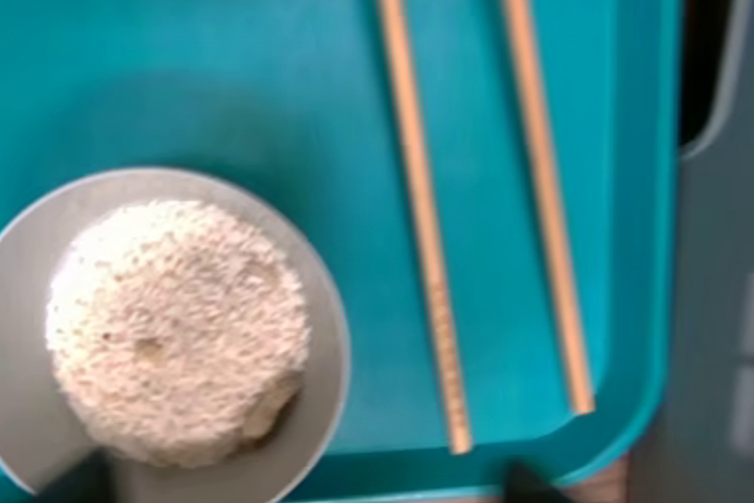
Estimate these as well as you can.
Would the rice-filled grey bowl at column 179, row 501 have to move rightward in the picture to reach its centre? yes
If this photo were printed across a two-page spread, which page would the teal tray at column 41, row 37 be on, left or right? left
